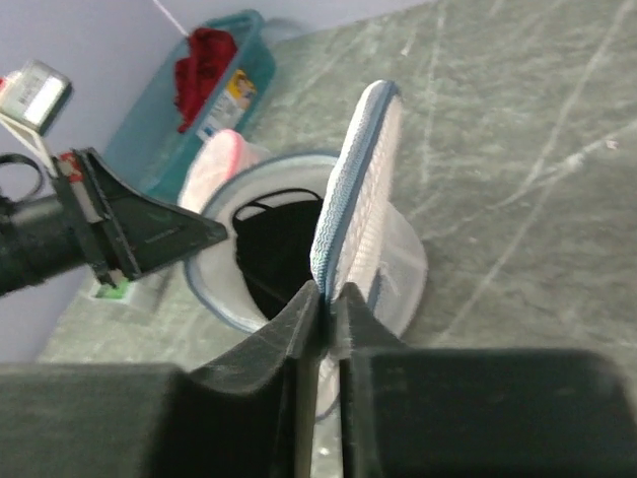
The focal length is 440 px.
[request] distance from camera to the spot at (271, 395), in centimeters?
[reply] 6.9 cm
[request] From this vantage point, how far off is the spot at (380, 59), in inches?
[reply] 23.4 in
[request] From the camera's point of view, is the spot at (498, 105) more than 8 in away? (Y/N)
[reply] Y
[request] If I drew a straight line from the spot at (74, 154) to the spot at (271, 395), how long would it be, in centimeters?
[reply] 29.2 cm
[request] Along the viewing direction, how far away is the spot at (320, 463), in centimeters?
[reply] 37.6 cm
